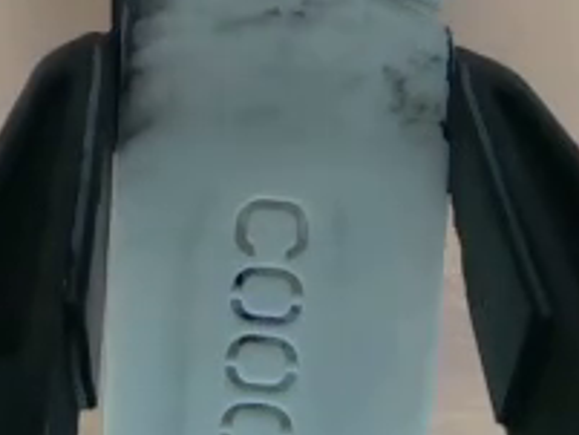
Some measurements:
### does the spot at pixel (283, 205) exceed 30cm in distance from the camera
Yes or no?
No

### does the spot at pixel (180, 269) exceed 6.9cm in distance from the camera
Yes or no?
Yes

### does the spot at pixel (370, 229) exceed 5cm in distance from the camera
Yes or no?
Yes

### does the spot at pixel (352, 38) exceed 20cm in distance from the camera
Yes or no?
No

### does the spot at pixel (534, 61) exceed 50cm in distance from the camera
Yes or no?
No

